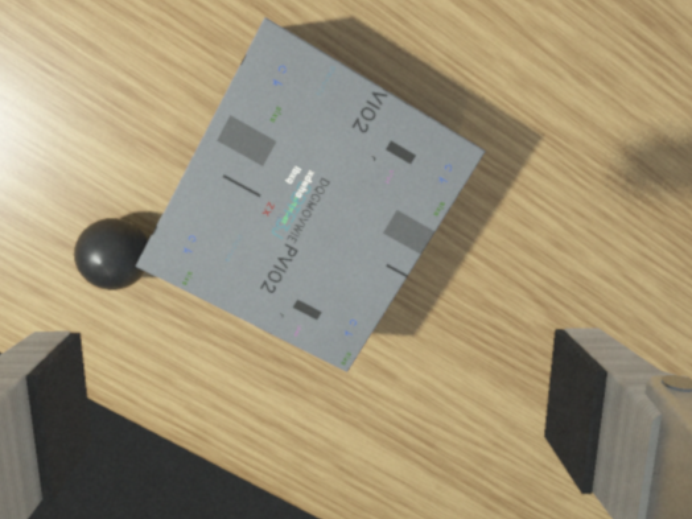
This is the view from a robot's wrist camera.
Operator: Is pixel [658, 338] or is the box @ [308, 198] the farther one from the camera?
Robot: pixel [658, 338]
Operator: How far from the box @ [308, 198] is the ball @ [110, 254] in millimetres?
Robot: 116 millimetres
Operator: What's the depth to the ball @ [110, 254] in millimetres?
Robot: 330 millimetres
Operator: Estimate how far from the lens pixel [102, 202] is. Answer in millimetres.
Robot: 362 millimetres
Operator: In this picture, how far from the camera is pixel [631, 259] in millimetres?
Robot: 400 millimetres
Operator: Pixel [230, 204]: more than 640 millimetres from the lens or not?
Robot: no
